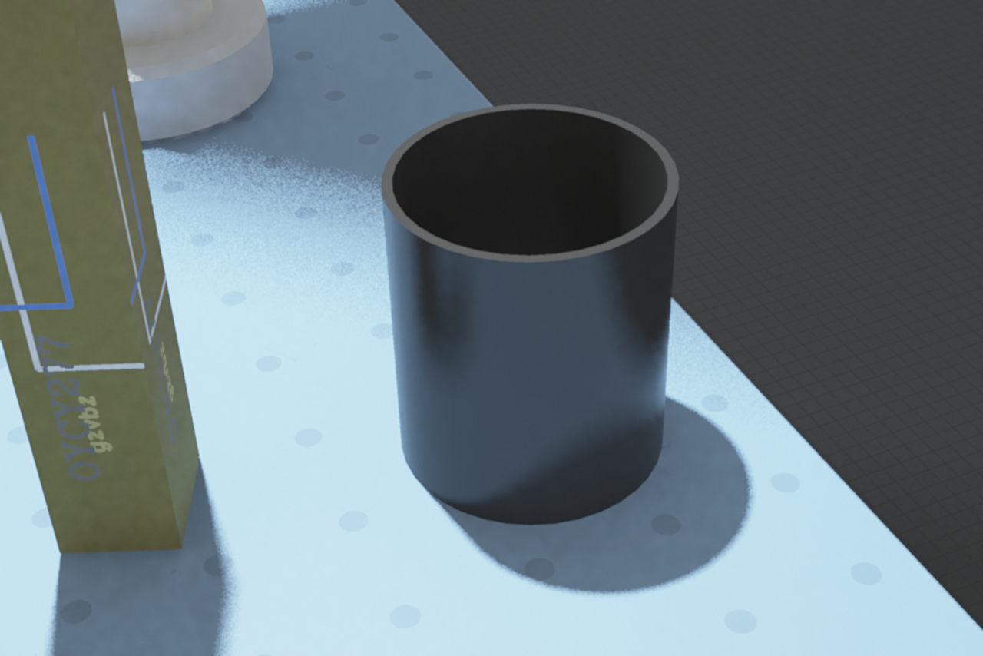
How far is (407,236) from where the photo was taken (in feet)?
1.325

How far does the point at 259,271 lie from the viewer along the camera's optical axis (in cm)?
55.2

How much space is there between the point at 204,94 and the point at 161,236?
0.256ft

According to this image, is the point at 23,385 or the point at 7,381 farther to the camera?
the point at 7,381

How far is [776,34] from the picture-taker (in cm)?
244.0

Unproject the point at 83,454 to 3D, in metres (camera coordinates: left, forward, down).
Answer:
(0.112, 0.417, 0.035)

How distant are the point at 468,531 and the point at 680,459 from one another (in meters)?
0.072

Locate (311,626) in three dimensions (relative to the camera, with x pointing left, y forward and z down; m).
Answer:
(0.050, 0.417, 0.082)

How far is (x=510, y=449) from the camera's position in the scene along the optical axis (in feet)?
1.407

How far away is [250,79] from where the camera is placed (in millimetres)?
637

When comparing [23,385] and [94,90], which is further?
[23,385]

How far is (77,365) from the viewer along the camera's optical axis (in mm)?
398

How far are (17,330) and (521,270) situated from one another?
0.131 meters

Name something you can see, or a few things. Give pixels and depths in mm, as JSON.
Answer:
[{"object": "mug", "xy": [535, 336], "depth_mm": 403}]

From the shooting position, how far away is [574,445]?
42.9cm

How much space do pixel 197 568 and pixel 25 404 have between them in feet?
0.229

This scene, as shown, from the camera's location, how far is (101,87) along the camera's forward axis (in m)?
0.363

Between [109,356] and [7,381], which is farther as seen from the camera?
[7,381]
